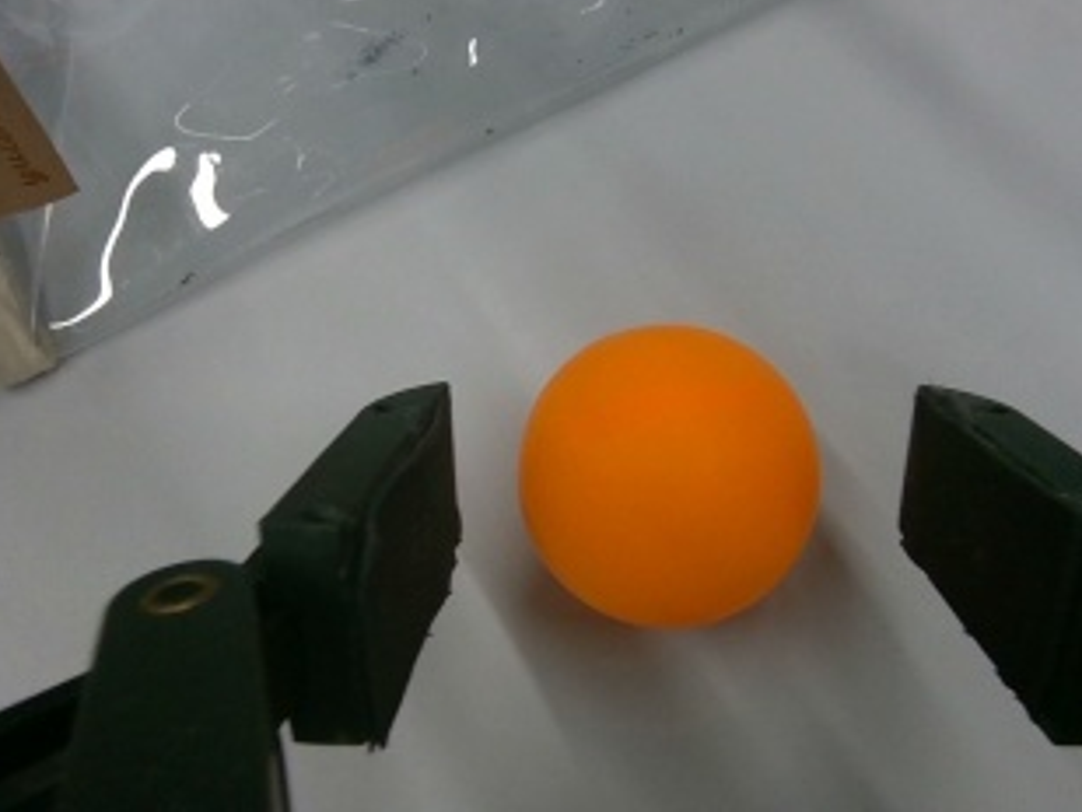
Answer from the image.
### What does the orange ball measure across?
It's about 3.6 cm across.

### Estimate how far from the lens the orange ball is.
8.6 cm.

